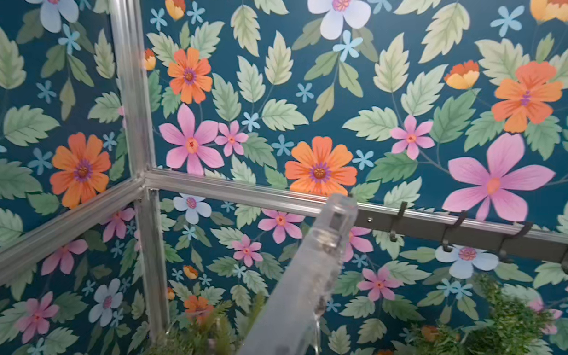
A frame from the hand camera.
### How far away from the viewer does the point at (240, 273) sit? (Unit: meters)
Approximately 0.67 m

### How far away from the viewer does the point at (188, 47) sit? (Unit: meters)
Approximately 0.53 m

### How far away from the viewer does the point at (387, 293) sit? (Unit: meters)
Approximately 0.61 m

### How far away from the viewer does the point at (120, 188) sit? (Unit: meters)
Approximately 0.55 m

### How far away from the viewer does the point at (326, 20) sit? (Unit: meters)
Approximately 0.47 m

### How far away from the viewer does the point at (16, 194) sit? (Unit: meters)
Approximately 0.38 m

